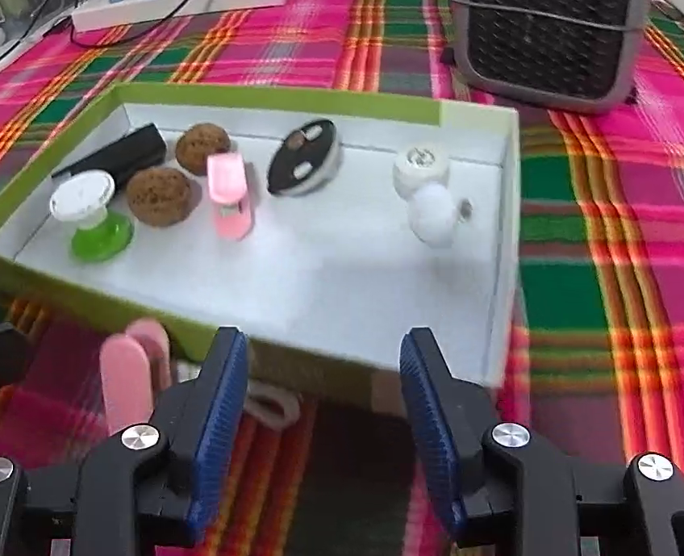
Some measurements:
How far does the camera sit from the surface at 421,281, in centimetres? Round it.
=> approximately 20 cm
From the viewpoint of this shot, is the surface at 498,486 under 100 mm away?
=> yes
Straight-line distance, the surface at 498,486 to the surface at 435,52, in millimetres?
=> approximately 335 mm
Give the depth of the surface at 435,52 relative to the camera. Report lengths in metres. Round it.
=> approximately 0.34 m
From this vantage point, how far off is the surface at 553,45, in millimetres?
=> approximately 242 mm
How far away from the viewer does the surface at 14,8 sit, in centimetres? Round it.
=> approximately 47 cm
